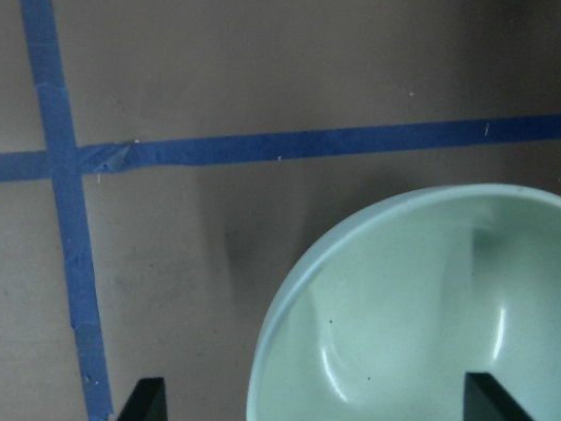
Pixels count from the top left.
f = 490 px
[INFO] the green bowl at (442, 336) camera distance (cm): 20.6
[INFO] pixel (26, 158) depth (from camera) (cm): 16.9
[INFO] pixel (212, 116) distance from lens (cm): 17.6
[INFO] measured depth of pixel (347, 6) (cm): 17.4
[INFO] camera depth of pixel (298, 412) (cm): 18.3
